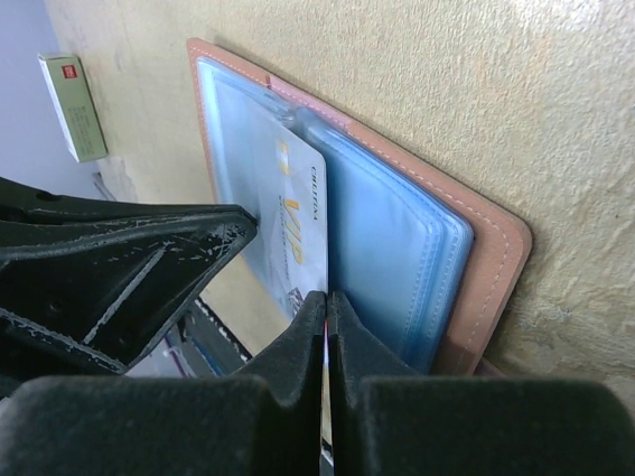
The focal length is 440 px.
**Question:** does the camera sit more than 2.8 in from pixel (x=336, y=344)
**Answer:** Yes

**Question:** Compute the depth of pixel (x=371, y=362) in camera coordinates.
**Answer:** 0.085 m

